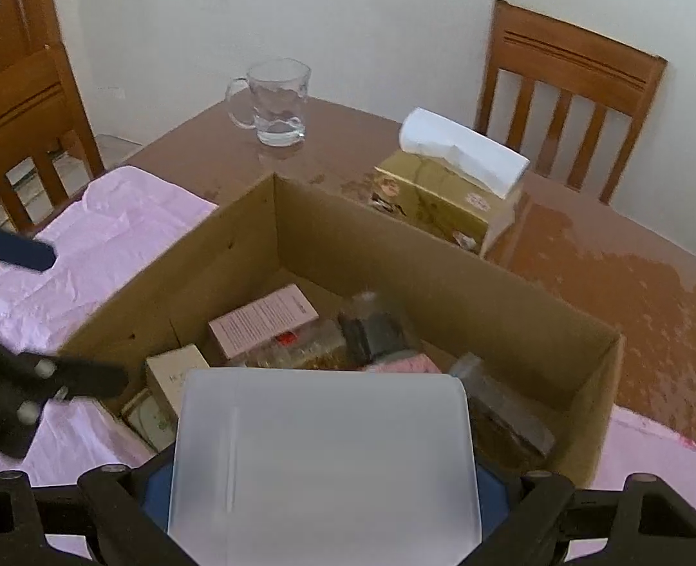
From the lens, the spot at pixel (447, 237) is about 478 mm away.
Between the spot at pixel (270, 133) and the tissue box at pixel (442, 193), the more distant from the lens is the spot at pixel (270, 133).
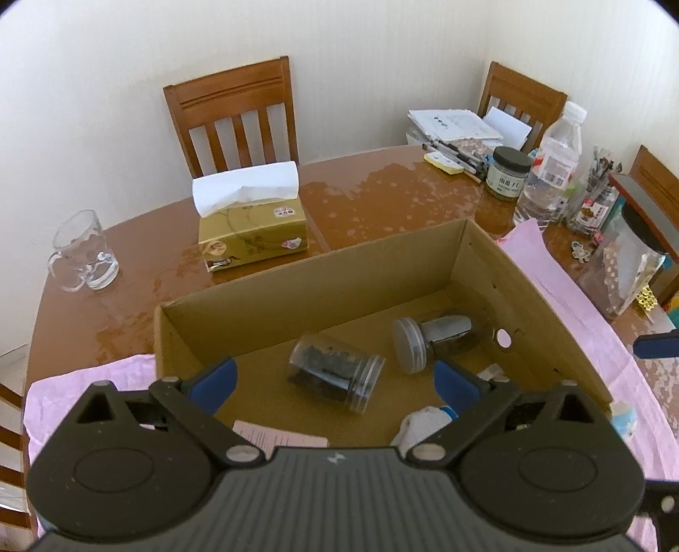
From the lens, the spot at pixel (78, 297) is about 365 mm away.
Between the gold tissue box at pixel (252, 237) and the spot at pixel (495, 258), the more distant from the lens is the gold tissue box at pixel (252, 237).
